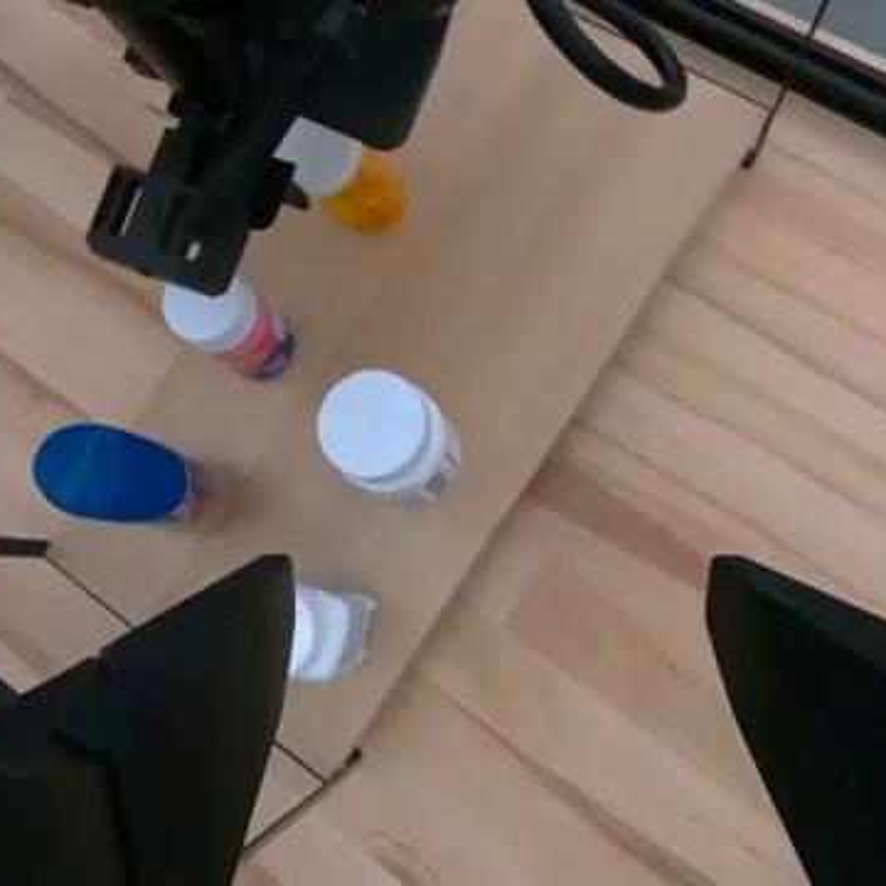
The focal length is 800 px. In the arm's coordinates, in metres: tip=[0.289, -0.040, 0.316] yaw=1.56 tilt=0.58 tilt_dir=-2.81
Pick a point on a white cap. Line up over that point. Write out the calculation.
White cap: at (372, 409)
Going straight down, the gripper lands at: (586, 597)
Gap right in the picture ≈ -0.076 m
Gap up in the picture ≈ 0.071 m
Picture right, in the arm's axes = (cos(yaw), sin(yaw)) = (cos(1.56), sin(1.56)) = (0.011, 1.000)
Picture up, in the arm's axes = (-sin(yaw), cos(yaw)) = (-1.000, 0.011)
Move = gap right * picture right + gap up * picture up = -0.076 * (0.011, 1.000) + 0.071 * (-1.000, 0.011) = (-0.072, -0.075) m
Goal = tip + move = (0.289, -0.040) + (-0.072, -0.075) = (0.217, -0.115) m
Distance to move = sqrt((-0.072)^2 + (-0.075)^2) = 0.104 m
Lined up before the move (within 0.02 m)? 0.104 >= 0.02, so no
